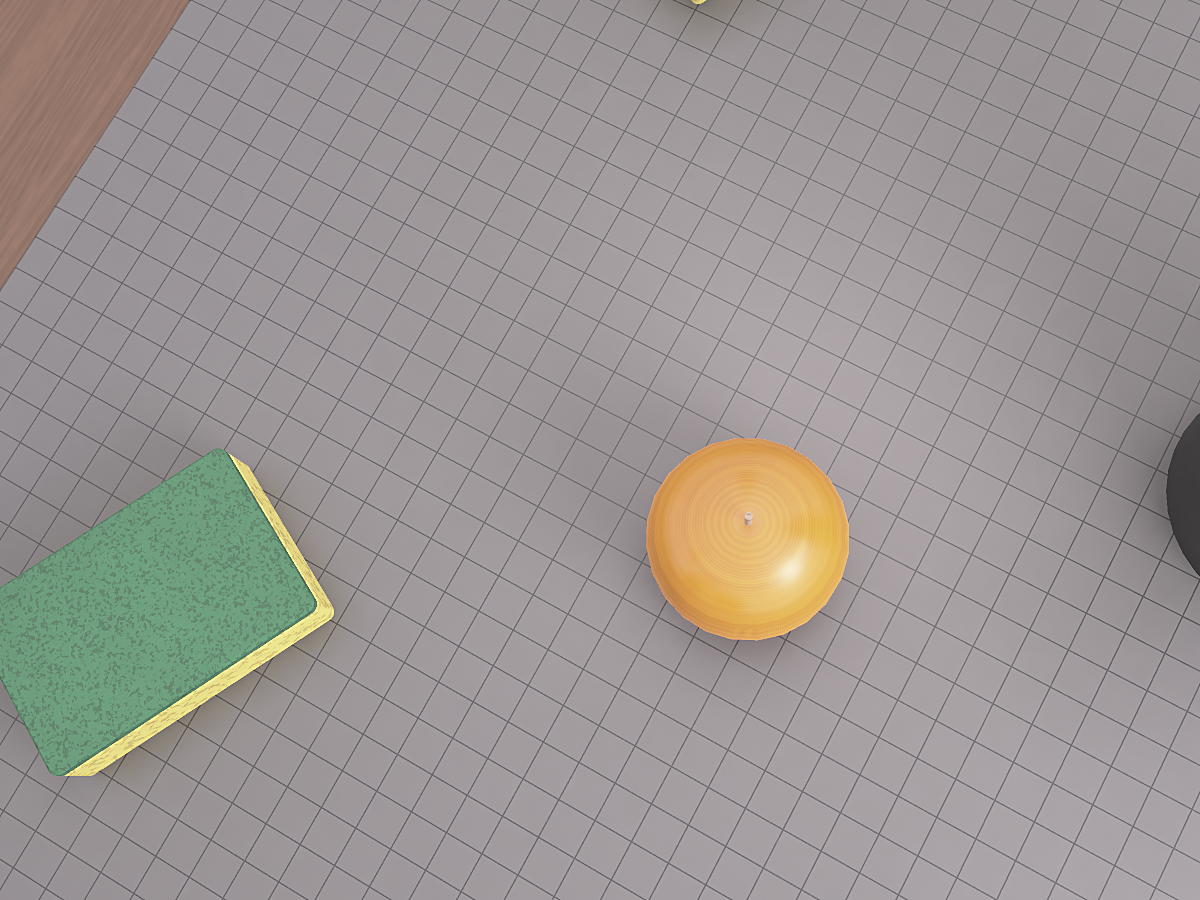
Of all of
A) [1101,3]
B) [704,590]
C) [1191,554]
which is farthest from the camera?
[1101,3]

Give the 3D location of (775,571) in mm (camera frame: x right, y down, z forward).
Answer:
(55, 38, 444)

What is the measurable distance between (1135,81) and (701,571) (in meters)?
0.261

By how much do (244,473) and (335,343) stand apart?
0.063 metres

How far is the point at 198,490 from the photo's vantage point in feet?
1.636

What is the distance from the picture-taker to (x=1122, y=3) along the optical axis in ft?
1.776

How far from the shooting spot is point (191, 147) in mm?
562

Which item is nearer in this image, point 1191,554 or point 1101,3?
point 1191,554

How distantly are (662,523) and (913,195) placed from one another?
0.559 ft

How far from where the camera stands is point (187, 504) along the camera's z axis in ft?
1.633

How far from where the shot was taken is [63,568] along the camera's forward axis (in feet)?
1.629

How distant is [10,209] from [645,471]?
3.542ft

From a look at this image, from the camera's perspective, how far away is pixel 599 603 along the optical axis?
1.661ft

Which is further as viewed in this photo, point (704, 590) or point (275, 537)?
point (275, 537)

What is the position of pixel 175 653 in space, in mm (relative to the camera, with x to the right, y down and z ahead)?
(-146, 70, 486)

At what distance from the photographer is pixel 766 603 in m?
0.448

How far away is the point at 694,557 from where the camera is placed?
44.9cm

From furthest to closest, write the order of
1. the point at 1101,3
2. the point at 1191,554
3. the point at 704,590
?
the point at 1101,3
the point at 1191,554
the point at 704,590

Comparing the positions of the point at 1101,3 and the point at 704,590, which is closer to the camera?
the point at 704,590

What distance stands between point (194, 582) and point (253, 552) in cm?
2.3

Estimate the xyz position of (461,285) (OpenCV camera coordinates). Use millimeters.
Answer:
(-53, -63, 538)

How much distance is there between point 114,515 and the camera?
0.499 m

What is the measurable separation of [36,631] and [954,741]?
12.64 inches
